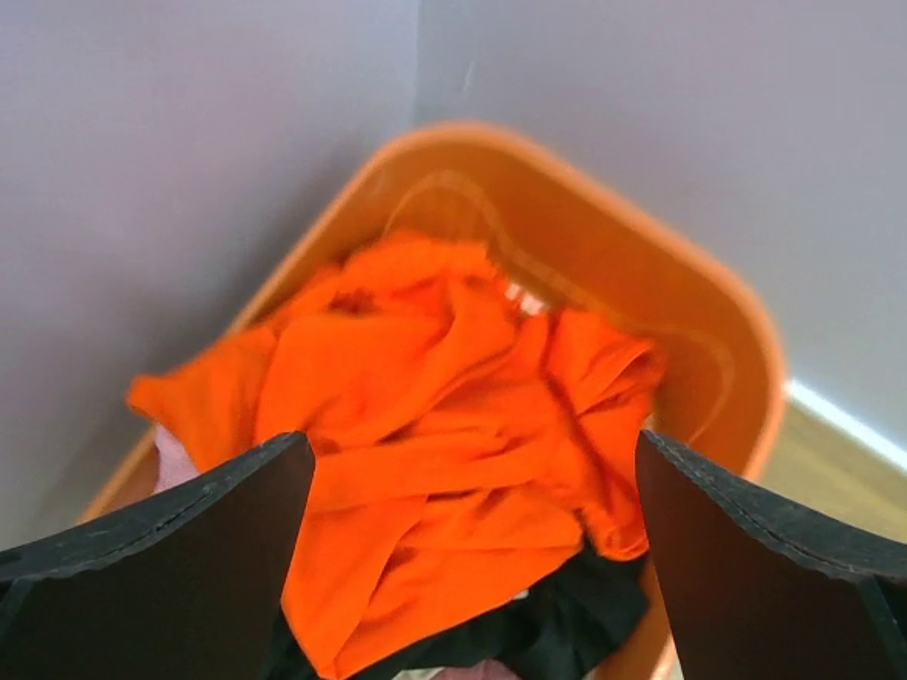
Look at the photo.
**What side-to-side motion aligns the claw with the cloth near x=469, y=423 in mm? Tell me briefly.**
Just about 8 mm left.

**What is the depth value of the cloth near x=469, y=423 in mm? Tell me briefly.**
Looks like 311 mm.

